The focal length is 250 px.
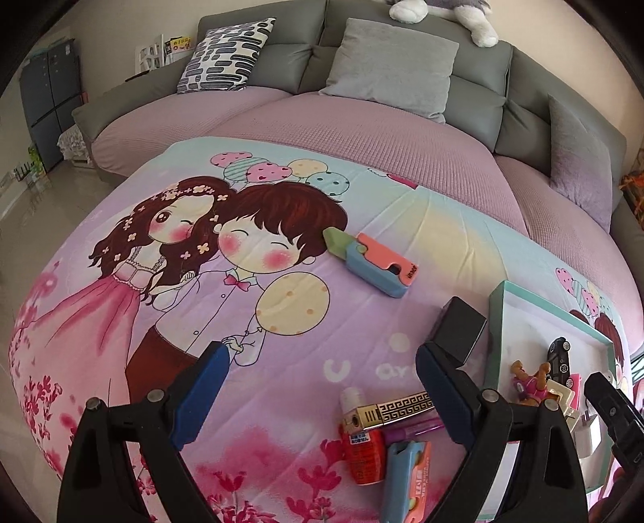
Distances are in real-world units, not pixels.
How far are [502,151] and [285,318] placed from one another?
38.44 inches

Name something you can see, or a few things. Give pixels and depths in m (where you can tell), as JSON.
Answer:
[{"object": "white charger", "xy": [587, 434]}, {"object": "blue-and-orange case", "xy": [407, 478], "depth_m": 0.113}, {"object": "black box", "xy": [459, 326], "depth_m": 0.186}, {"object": "purple pen", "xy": [414, 428], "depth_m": 0.146}, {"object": "gold patterned lighter", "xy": [392, 410], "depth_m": 0.139}, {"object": "red glue bottle", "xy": [358, 445], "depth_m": 0.139}]

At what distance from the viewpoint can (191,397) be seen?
7.2cm

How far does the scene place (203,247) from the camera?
24.1 centimetres

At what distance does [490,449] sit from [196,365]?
108 mm

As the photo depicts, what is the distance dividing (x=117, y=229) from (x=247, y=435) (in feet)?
0.97

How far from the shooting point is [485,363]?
7.48 inches

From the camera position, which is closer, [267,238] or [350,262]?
[350,262]

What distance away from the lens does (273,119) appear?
19.17 inches

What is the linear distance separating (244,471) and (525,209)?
697 millimetres

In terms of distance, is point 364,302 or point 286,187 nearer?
point 364,302

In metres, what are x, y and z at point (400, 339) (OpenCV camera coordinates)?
(0.070, 0.054, 0.204)

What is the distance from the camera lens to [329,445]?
5.89 inches

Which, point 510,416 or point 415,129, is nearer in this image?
point 510,416

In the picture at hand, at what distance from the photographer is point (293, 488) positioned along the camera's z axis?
0.13 m

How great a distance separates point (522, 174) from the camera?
532 millimetres

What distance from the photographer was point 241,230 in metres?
0.25

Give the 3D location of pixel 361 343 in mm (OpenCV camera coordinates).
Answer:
(34, 56, 199)
